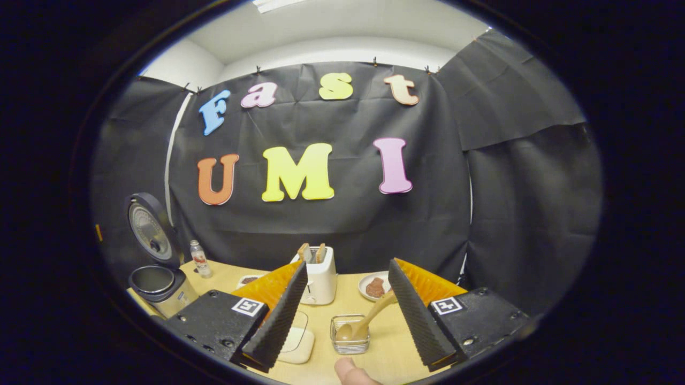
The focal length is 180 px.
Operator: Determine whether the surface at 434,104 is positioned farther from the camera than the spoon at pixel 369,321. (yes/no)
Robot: Yes.
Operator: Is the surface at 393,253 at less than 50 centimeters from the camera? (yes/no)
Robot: No.
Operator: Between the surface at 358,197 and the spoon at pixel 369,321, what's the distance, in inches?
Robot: 23.9
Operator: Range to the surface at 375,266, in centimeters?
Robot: 78.5
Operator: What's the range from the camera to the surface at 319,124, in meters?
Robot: 0.824
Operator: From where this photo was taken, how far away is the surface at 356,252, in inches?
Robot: 31.0
